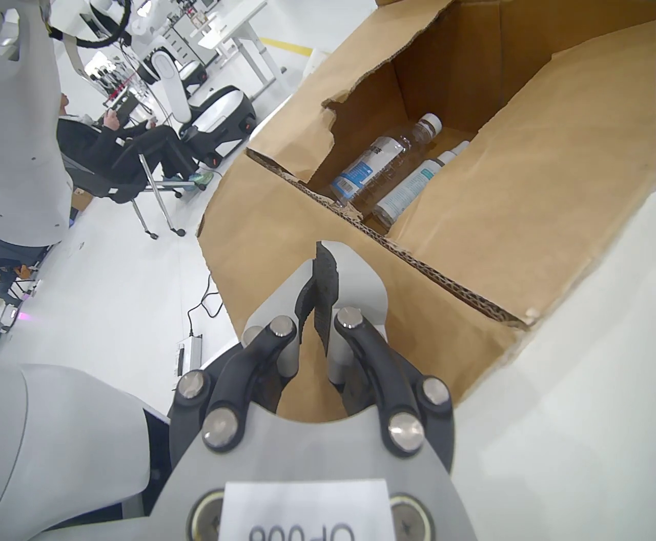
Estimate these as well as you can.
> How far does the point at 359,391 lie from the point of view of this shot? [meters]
0.079 meters.
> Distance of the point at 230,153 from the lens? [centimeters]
210.5 centimeters.
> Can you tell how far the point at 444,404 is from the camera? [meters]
0.062 meters.
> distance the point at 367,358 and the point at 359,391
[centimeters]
1.5 centimeters.
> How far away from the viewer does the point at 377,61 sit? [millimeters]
206 millimeters.
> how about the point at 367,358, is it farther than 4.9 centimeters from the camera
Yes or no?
Yes.
